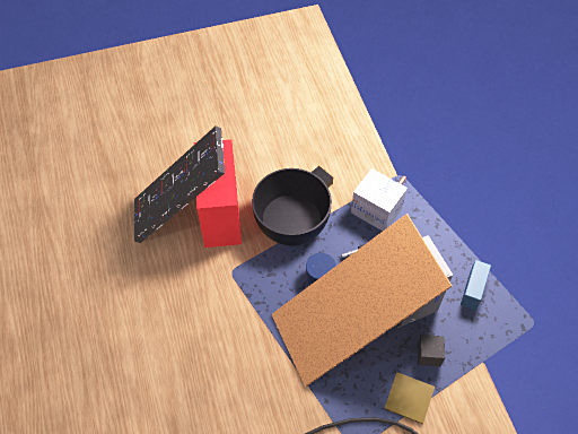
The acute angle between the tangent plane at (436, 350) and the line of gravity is 89 deg.
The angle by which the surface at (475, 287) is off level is 0 deg.
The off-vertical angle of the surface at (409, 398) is 90 deg.
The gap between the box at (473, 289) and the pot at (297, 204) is 22.8 centimeters.
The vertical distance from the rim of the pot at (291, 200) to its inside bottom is 5.4 centimeters.
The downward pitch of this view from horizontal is 58 deg.
